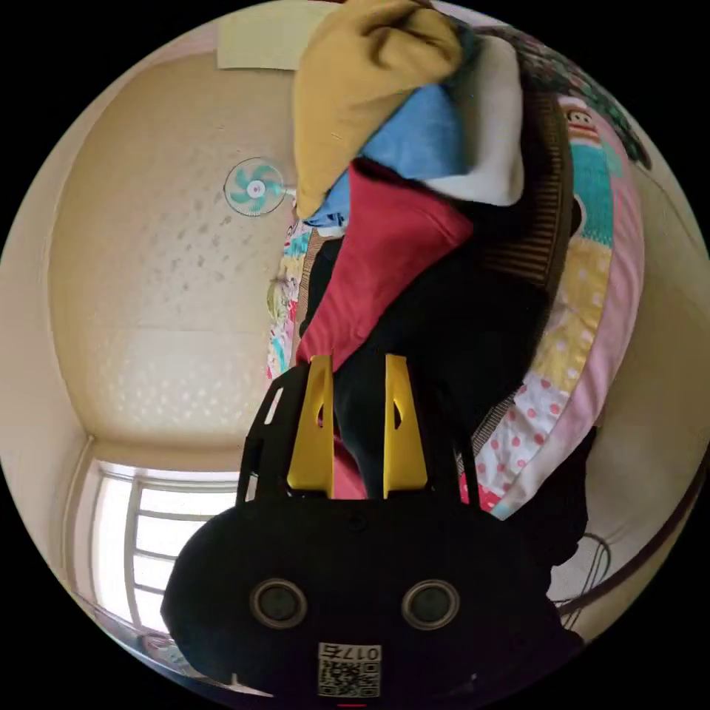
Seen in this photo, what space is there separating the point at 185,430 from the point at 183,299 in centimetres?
147.1

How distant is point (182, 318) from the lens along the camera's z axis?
1331 mm

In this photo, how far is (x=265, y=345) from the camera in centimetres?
181.7

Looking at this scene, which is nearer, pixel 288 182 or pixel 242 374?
pixel 288 182

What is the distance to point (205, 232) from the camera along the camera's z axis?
1127 mm

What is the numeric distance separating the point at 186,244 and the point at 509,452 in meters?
2.008

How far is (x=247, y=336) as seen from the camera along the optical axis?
5.565ft

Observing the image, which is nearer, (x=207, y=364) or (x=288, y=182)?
(x=288, y=182)

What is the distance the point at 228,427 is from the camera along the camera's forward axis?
206.6 centimetres

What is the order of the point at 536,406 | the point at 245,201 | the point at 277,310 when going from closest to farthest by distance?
1. the point at 536,406
2. the point at 245,201
3. the point at 277,310

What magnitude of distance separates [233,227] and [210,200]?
0.964 ft

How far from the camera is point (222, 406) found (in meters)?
1.894

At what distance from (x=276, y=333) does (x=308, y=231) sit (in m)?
0.828

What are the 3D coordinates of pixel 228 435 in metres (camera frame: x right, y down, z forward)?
(-1.534, 0.890, 2.121)

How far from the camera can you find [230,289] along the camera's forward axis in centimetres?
144.0

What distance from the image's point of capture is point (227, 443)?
7.041ft

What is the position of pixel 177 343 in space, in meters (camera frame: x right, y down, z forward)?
(-1.552, -0.150, 1.390)
